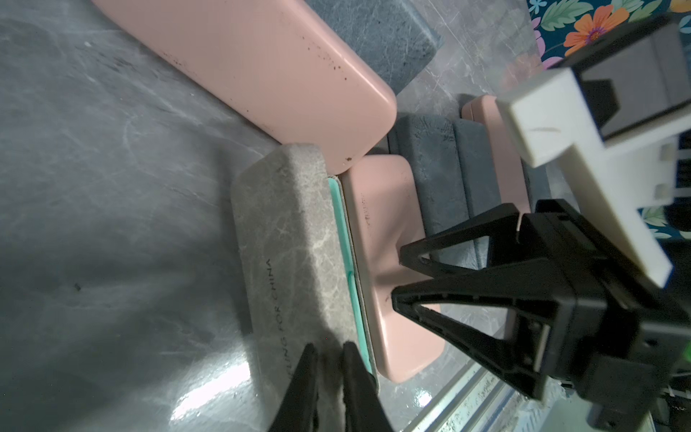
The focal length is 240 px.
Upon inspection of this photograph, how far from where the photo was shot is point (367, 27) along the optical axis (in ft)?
0.508

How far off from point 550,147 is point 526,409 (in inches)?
13.30

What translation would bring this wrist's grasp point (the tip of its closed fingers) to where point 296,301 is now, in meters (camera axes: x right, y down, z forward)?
(-0.016, -0.018, 0.004)

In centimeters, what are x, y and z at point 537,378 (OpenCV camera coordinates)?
(9.7, 7.2, 11.5)

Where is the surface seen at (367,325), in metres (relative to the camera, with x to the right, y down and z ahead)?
(0.024, 0.074, 0.177)

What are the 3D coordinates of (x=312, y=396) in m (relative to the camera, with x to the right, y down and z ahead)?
(-0.006, 0.046, 0.066)

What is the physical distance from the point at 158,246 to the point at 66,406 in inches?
3.03

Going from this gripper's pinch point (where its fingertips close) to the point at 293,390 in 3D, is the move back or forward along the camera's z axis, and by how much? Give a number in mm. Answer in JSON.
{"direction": "back", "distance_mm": 30}

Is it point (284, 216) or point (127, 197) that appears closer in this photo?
point (284, 216)

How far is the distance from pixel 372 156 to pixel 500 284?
0.384ft

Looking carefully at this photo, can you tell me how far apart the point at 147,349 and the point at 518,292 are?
0.185 m

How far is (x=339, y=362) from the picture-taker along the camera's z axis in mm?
81

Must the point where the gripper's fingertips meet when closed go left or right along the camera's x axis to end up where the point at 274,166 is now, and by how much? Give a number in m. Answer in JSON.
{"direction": "left", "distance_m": 0.026}

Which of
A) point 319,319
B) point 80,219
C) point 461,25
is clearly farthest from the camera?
point 461,25

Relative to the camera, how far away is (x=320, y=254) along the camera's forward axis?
9.6cm

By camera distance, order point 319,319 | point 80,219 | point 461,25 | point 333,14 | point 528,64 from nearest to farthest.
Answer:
point 319,319
point 80,219
point 333,14
point 461,25
point 528,64

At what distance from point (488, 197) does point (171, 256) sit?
0.291 meters

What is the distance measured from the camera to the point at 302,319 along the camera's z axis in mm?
98

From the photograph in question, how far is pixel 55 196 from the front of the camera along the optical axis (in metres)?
0.121

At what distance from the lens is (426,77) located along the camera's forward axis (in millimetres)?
286

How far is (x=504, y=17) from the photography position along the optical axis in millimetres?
427

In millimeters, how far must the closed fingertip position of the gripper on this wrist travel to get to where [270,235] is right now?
54

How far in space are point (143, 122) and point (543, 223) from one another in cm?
23.0

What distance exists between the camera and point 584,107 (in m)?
0.093

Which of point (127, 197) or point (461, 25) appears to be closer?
point (127, 197)

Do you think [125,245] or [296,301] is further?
[125,245]

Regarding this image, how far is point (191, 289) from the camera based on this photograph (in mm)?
144
